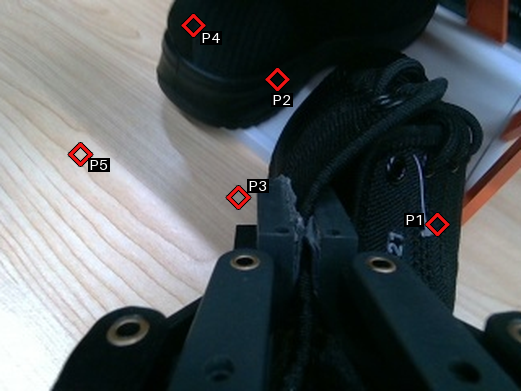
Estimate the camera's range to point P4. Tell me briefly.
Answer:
Roughly 18.7 cm from the viewpoint.
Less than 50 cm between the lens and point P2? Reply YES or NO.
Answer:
YES
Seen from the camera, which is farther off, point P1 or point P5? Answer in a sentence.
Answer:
Point P5 is the more distant one.
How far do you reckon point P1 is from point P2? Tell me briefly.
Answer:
Around 14.9 cm.
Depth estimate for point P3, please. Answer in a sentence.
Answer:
The depth is 22.8 cm.
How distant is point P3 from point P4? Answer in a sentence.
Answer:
The distance is about 10.3 cm.
